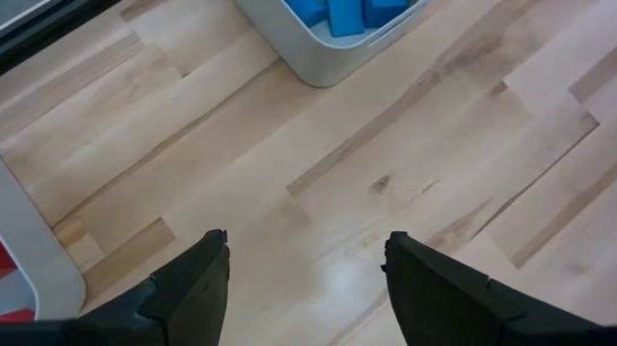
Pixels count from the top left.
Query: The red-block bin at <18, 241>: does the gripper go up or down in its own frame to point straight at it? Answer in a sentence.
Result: Go down.
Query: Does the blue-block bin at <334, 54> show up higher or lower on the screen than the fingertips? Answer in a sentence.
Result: The blue-block bin at <334, 54> is higher in the image.
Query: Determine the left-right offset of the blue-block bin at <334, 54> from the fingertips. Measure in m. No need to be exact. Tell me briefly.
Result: About 0.03 m right.
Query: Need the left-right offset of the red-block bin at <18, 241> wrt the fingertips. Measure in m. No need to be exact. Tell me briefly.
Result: About 0.17 m left.
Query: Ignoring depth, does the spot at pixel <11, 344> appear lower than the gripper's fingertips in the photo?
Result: Yes.
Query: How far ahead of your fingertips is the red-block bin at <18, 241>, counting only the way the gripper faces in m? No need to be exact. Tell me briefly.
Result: Approximately 0.10 m.
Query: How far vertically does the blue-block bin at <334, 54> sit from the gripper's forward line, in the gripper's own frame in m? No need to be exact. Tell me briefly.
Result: Looks like 0.05 m up.
